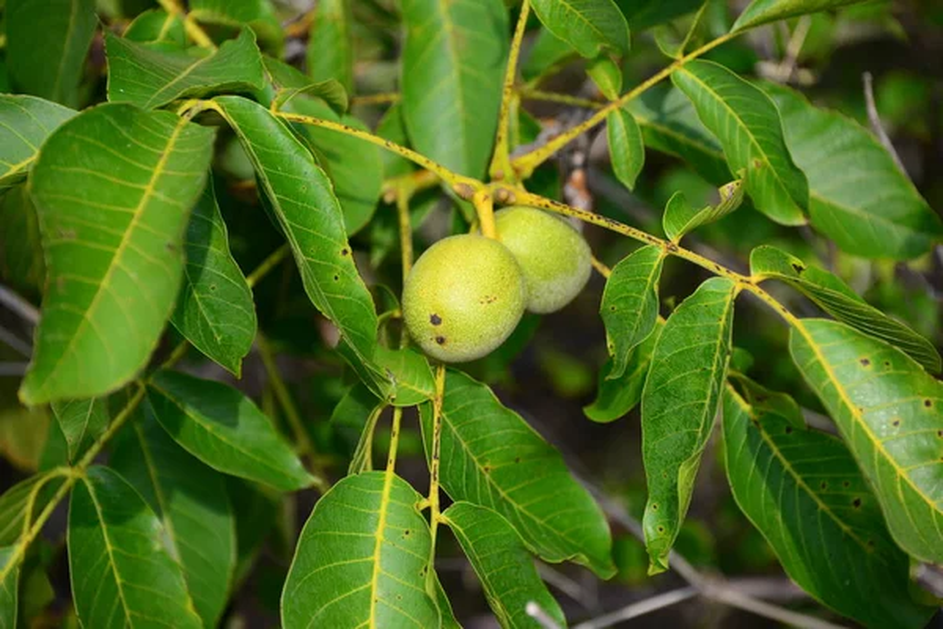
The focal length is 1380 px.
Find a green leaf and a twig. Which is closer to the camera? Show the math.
Green leaf: pixel (109, 242), depth ≈ 40.2 cm
Twig: pixel (877, 120), depth ≈ 60.2 cm
Depths: 40.2 < 60.2
Closer: green leaf
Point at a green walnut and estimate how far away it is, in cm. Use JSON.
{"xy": [462, 297], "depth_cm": 48.9}
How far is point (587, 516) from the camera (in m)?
0.53
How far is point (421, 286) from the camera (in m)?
0.50
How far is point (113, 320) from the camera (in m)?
0.39
